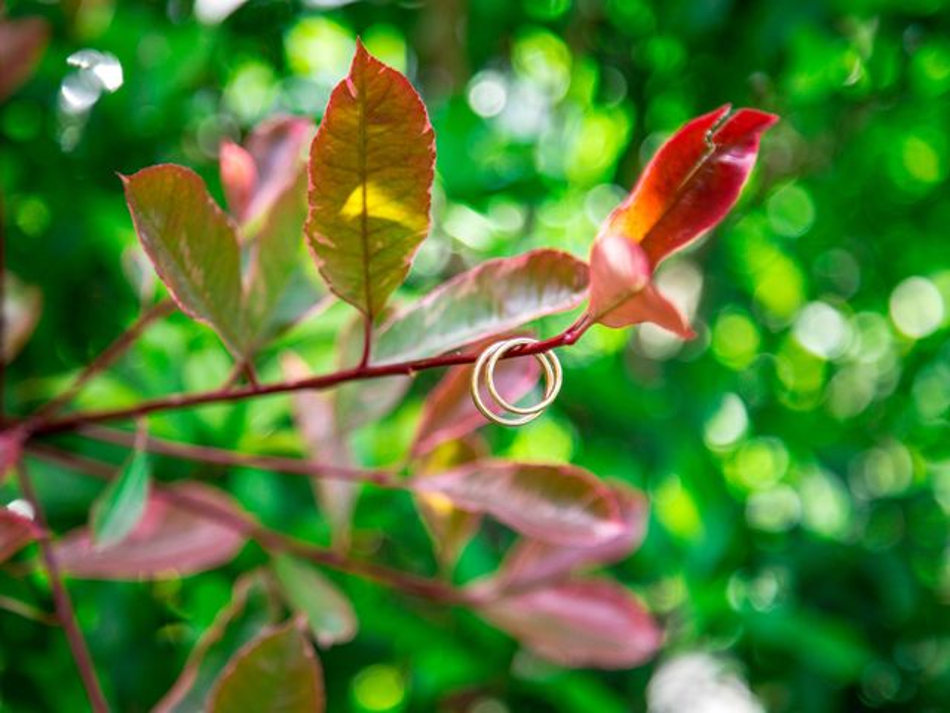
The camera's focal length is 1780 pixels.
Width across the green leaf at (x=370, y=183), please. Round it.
3 centimeters wide.
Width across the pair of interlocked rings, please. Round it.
2 centimeters wide.
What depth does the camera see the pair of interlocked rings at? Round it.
Roughly 40 centimeters from the viewpoint.
